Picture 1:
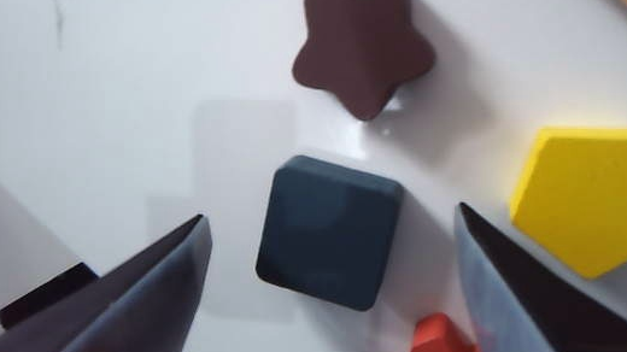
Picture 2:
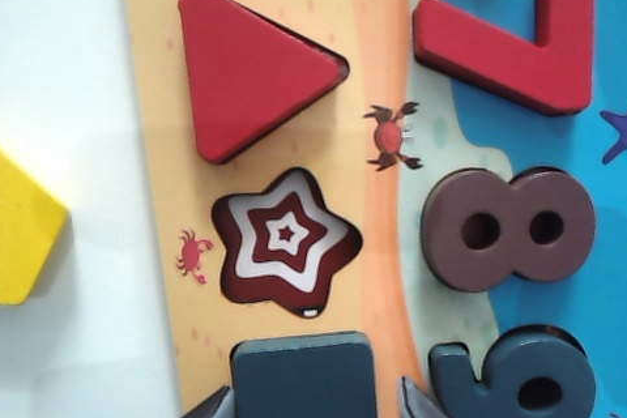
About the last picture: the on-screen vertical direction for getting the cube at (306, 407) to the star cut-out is up
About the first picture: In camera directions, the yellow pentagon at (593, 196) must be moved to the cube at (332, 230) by 60 millimeters to the left, 11 millimeters down and 15 millimeters forward.
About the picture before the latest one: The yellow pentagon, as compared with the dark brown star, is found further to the right in the image.
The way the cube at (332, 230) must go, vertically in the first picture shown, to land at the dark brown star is up.
